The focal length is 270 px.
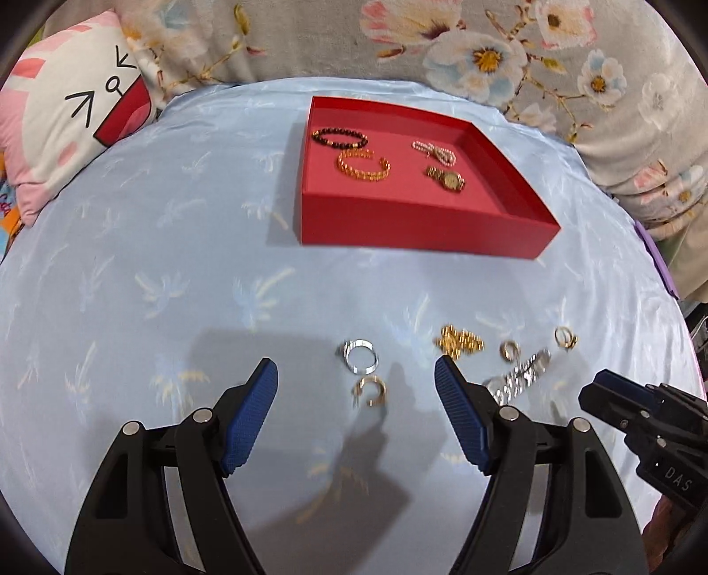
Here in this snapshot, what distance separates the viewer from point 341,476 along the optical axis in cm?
11.9

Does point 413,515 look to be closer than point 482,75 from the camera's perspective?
Yes

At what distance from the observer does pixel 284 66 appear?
0.387m

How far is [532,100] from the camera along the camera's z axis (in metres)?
0.416

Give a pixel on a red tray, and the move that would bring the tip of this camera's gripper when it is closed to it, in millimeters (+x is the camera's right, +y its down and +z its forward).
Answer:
(420, 220), offset (49, -83, 61)

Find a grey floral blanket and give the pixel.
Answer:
(531, 57)

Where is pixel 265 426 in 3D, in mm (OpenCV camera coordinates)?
(-48, 75, 128)

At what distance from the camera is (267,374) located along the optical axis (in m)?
0.105

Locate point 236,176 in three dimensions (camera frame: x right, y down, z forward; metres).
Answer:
(-0.122, -0.115, 0.248)

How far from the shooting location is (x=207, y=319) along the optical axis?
6.18 inches

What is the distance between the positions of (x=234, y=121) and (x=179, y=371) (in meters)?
0.357

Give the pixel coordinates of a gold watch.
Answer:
(447,178)

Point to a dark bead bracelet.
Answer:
(340, 138)

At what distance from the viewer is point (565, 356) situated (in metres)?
0.181

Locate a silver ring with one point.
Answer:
(362, 354)

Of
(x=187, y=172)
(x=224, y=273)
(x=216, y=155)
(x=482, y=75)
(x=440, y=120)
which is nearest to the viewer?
(x=224, y=273)

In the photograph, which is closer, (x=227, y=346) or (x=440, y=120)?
(x=227, y=346)

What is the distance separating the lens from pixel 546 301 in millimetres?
214

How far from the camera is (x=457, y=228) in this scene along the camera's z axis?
201 millimetres

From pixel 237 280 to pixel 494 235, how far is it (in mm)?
209

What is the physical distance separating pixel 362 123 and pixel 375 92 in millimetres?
162

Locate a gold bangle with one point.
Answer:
[363,165]

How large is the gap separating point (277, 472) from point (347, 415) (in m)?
0.051
